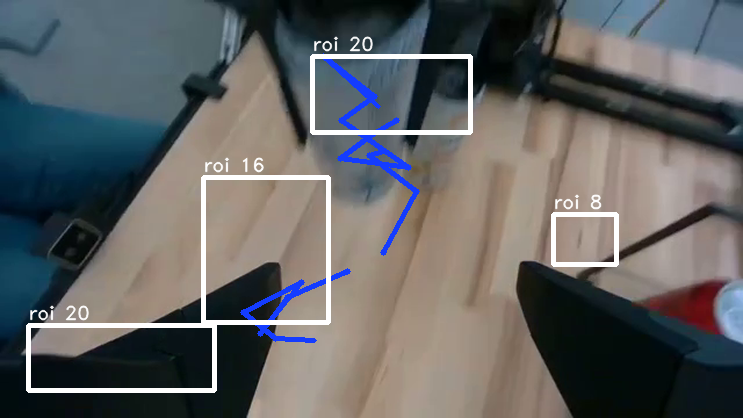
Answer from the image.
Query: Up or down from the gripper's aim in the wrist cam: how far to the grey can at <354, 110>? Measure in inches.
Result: 1.6 inches up.
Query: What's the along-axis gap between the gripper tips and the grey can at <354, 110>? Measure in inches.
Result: About 2.6 inches.
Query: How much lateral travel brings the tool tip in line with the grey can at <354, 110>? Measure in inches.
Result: 0.6 inches left.
